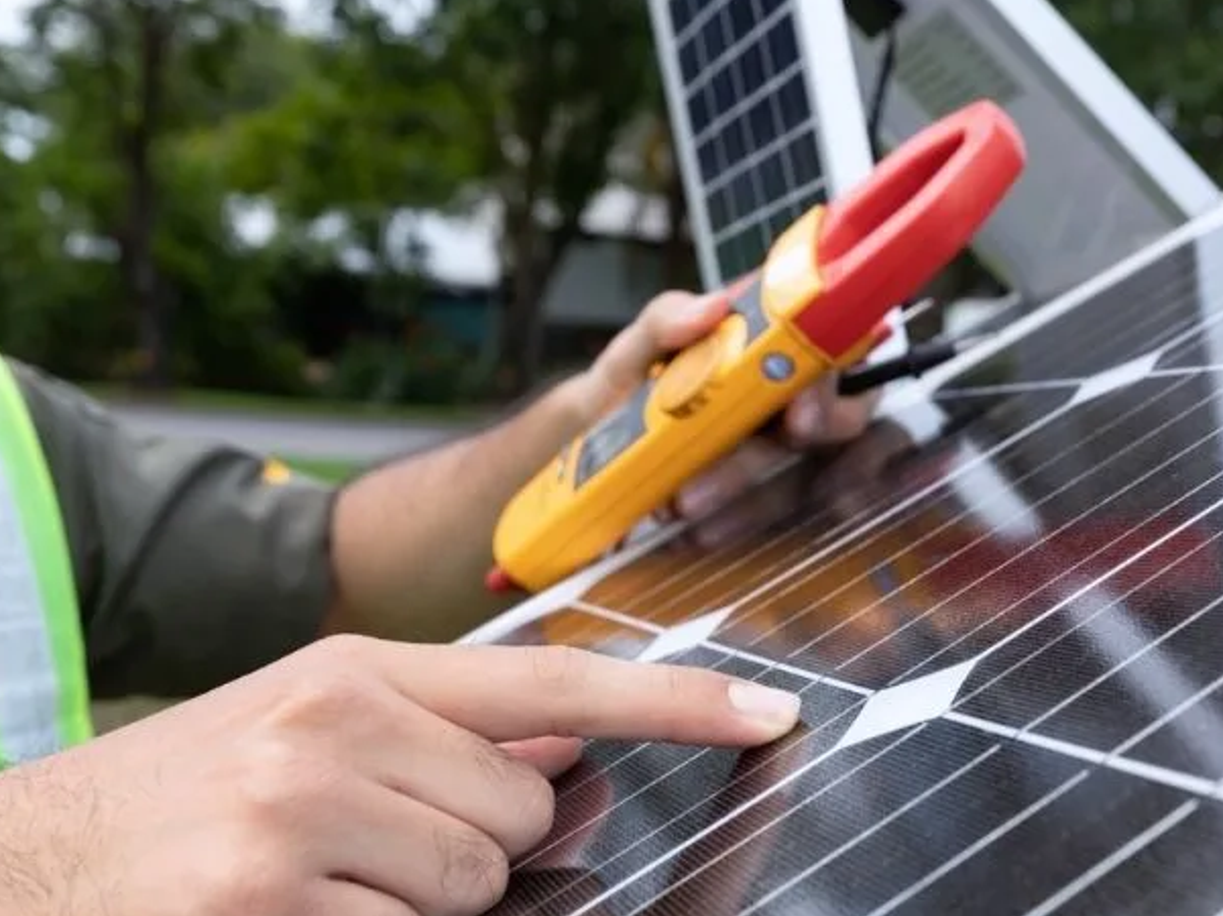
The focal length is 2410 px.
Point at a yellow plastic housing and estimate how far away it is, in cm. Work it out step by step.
Pixel: (674, 424)
Endpoints: (507, 575), (821, 285)
Span in the image = sqrt((821 - 507)^2 + (575 - 285)^2) = 427 px
Actual span: about 14.5 cm
Depth = focal length * actual span / span in the image = 2410 * 14.5 / 427 = 81.8 cm
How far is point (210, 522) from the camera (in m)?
1.016
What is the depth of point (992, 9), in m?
0.974
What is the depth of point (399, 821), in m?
0.594
